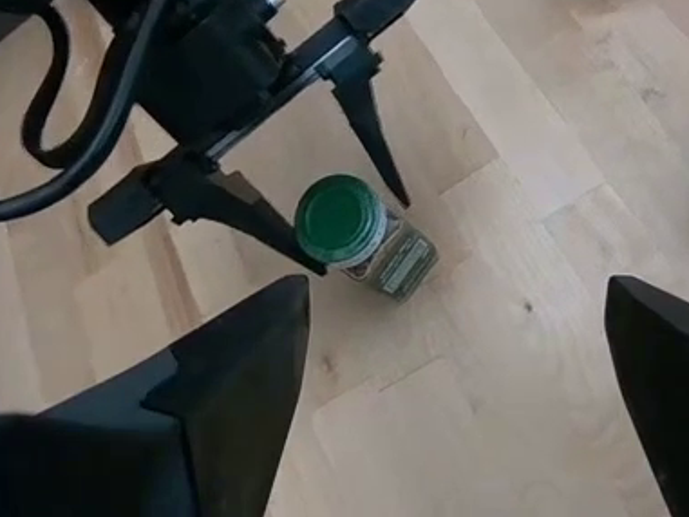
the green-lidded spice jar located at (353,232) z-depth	0.28 m.
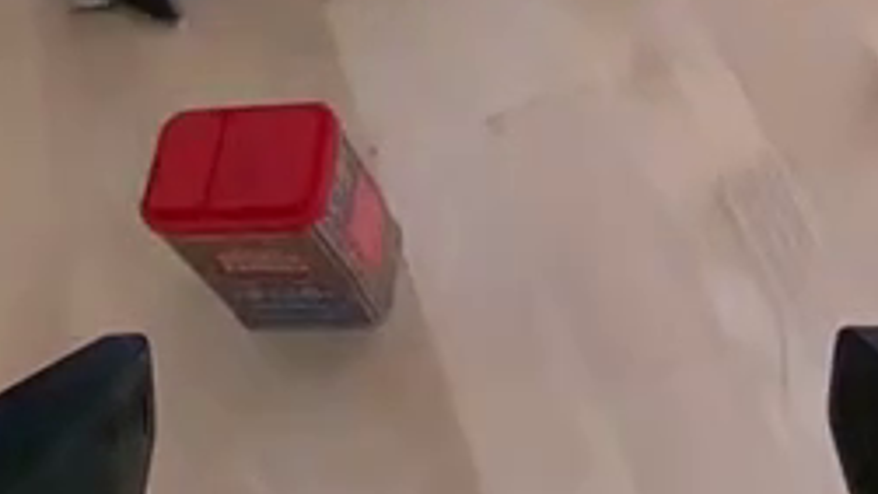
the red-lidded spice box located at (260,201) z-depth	0.36 m.
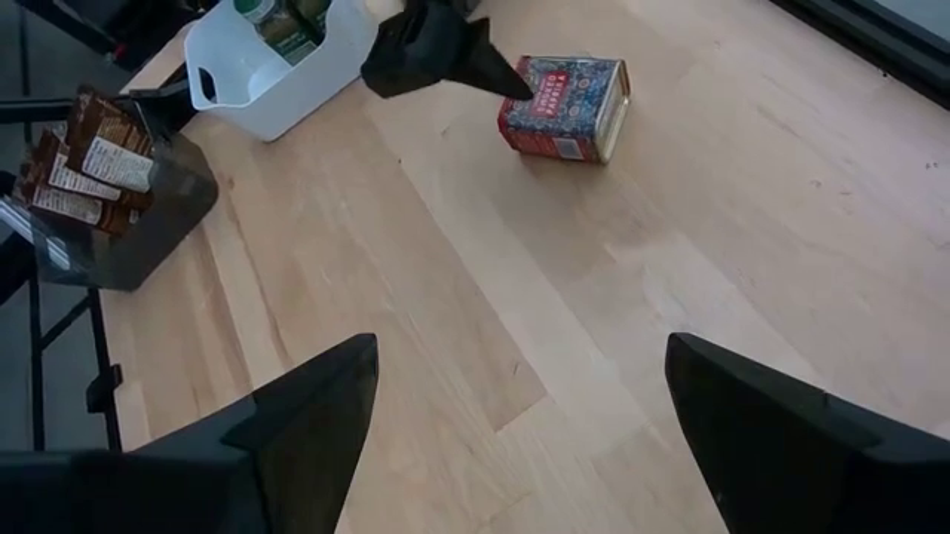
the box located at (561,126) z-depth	0.34 m.
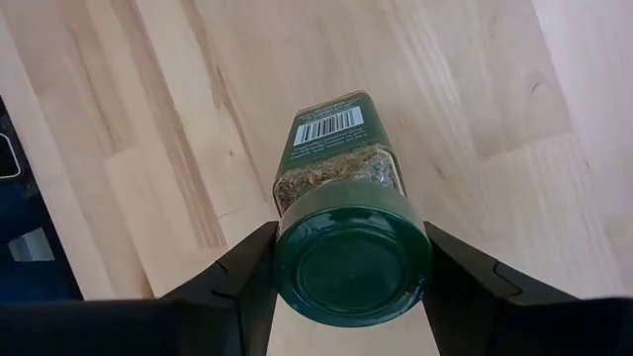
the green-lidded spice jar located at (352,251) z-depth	0.08 m.
